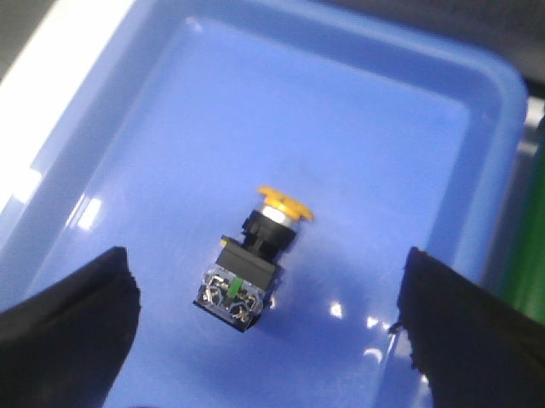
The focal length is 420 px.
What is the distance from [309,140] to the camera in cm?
28.4

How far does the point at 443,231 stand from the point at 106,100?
22.4 cm

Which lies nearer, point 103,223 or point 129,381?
point 129,381

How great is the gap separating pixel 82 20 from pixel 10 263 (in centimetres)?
18.2

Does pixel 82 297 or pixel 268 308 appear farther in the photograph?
pixel 268 308

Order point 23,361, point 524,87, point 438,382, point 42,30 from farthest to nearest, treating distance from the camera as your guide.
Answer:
point 42,30, point 524,87, point 438,382, point 23,361

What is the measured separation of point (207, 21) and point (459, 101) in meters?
0.185

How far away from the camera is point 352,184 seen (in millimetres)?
272

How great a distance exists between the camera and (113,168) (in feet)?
0.936

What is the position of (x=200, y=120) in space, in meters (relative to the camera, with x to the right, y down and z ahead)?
(-0.051, -0.046, 0.295)

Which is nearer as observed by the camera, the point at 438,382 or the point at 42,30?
the point at 438,382

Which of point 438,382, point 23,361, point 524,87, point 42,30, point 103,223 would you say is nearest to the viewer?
point 23,361

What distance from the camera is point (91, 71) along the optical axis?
26.8 centimetres

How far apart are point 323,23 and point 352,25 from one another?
0.020 metres

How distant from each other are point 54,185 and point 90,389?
203mm

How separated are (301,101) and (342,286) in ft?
0.423

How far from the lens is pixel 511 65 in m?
0.244

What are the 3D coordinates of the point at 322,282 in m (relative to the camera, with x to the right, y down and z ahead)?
(0.030, 0.060, 0.256)

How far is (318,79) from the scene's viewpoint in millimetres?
297

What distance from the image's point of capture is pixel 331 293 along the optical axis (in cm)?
25.3

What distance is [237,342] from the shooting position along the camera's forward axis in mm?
250

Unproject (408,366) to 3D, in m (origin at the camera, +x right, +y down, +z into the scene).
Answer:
(0.071, 0.096, 0.223)

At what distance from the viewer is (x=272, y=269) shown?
0.743 ft
